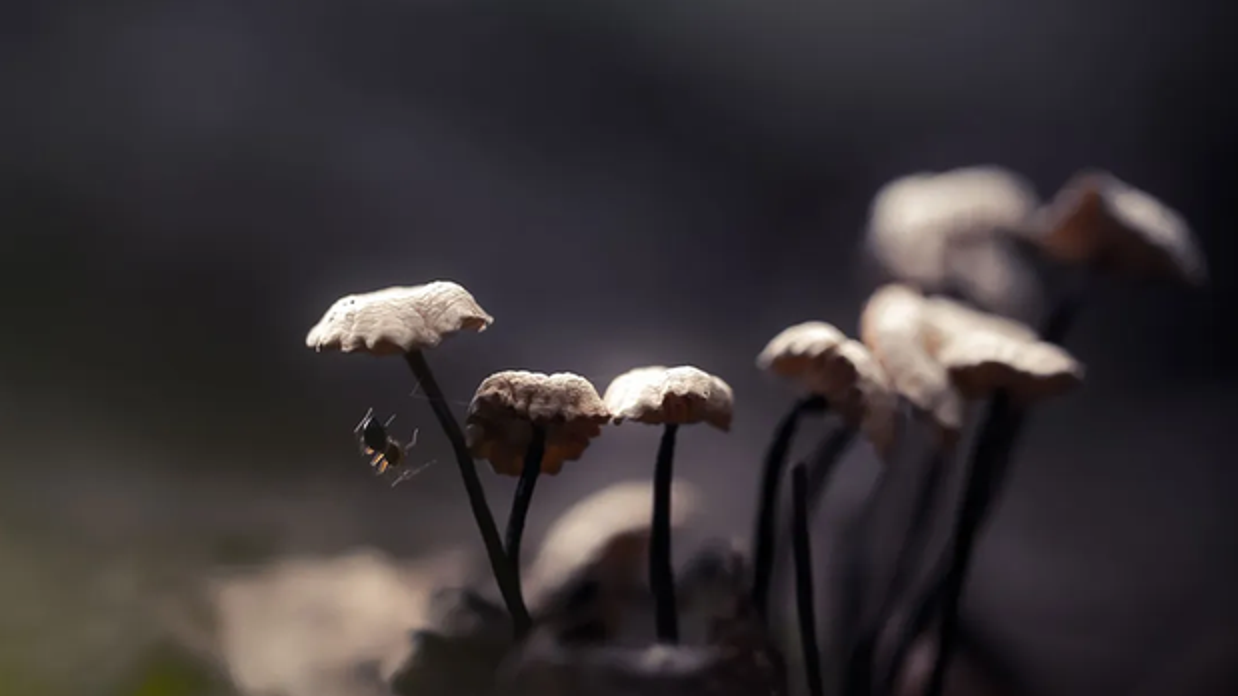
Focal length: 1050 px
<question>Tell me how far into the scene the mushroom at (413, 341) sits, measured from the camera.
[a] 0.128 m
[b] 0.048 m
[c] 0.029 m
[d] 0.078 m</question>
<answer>d</answer>
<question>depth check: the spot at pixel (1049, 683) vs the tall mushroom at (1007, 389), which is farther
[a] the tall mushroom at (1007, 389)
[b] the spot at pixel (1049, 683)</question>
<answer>b</answer>
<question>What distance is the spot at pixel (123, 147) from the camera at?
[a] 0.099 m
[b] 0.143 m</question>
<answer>a</answer>
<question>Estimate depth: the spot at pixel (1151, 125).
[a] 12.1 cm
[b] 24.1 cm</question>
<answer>a</answer>
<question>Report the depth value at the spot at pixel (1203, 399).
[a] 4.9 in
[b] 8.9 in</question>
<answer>a</answer>
